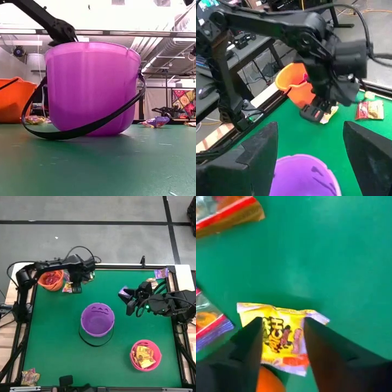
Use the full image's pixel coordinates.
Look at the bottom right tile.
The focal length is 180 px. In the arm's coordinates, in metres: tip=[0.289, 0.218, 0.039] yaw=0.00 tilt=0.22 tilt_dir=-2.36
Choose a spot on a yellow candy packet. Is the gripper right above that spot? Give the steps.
Yellow candy packet: pixel (282, 334)
Spot straight below the gripper: (288, 306)
Error right in the image ≈ -0.003 m
Error up in the image ≈ -0.019 m
Image right, in the arm's axes = (cos(yaw), sin(yaw)) = (cos(0.00), sin(0.00)) = (1.000, 0.000)
Image up, in the arm's axes = (-sin(yaw), cos(yaw)) = (0.000, 1.000)
Move = error right × image right + error up × image up = -0.003 × (1.000, 0.000) + (-0.019) × (0.000, 1.000) = (-0.003, -0.019) m
Target = tip + move = (0.289, 0.218) + (-0.003, -0.019) = (0.286, 0.199) m
Distance to move = √((-0.003)² + (-0.019)²) = 0.019 m
Lined up (within 0.02 m)? 0.019 < 0.02, so yes
